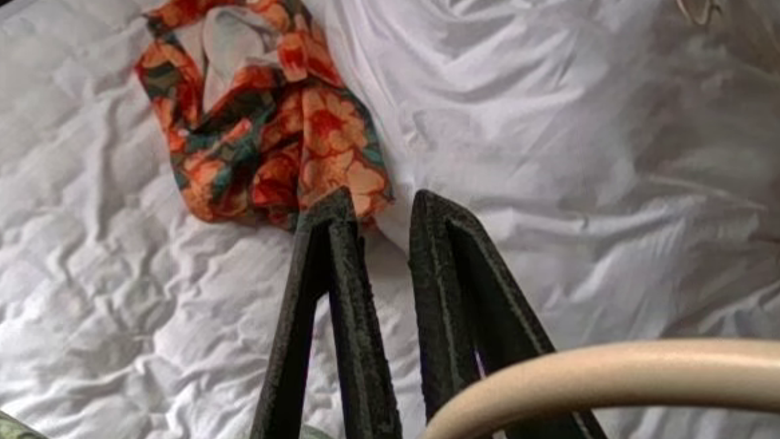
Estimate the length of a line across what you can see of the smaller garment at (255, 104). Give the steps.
Physical size ≈ 22.2 cm
Opposite edges: (167, 137), (338, 74)
Size in pixels = √((338 − 167)² + (137 − 74)²) = 182 px
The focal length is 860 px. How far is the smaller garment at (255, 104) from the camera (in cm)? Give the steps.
Distance = focal length × physical size ÷ size in pixels = 860 × 22.2 ÷ 182 = 104.9 cm
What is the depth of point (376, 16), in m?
1.040
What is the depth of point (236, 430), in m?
0.863
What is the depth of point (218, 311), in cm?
94.5
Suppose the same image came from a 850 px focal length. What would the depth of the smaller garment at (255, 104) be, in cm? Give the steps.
Distance = focal length × physical size ÷ size in pixels = 850 × 22.2 ÷ 182 = 103.7 cm
